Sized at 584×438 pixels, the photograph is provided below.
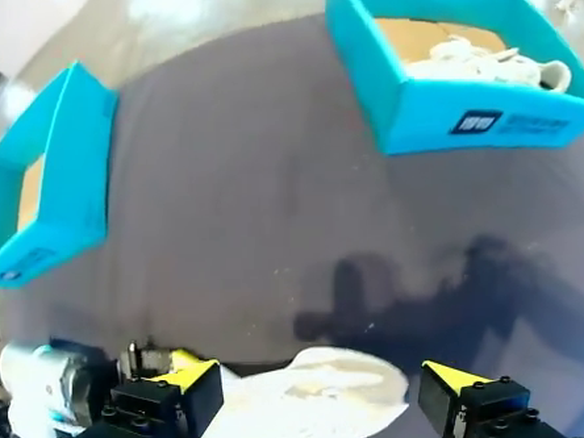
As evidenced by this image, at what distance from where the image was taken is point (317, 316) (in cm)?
28.9

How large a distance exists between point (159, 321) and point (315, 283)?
0.207 meters

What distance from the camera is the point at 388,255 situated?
0.294 metres

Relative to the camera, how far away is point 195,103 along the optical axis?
389mm

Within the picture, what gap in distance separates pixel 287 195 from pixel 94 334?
1.191 feet

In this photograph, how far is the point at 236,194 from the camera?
1.108 ft

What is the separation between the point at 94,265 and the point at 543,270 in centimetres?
66.0

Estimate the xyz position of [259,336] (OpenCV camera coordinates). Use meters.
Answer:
(-0.039, 0.130, 0.292)

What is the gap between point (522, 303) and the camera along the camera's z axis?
0.253 metres

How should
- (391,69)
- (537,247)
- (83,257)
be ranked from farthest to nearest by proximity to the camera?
1. (83,257)
2. (537,247)
3. (391,69)

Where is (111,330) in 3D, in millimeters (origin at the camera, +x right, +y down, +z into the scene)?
(-272, 148, 320)

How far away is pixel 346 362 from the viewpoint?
24.1cm

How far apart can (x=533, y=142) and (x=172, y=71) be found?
603 millimetres

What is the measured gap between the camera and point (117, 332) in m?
0.318

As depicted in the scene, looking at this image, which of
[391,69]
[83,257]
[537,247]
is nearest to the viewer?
[391,69]

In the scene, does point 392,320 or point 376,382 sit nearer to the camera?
point 376,382

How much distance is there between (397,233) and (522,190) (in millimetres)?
211

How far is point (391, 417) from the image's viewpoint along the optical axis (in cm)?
20.0

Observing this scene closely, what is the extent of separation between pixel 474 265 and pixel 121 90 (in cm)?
66.8

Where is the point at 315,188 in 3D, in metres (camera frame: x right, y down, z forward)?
(0.027, -0.036, 0.325)

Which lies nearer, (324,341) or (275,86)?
(324,341)

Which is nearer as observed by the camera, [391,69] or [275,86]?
[391,69]

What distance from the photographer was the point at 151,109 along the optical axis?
40.3 cm
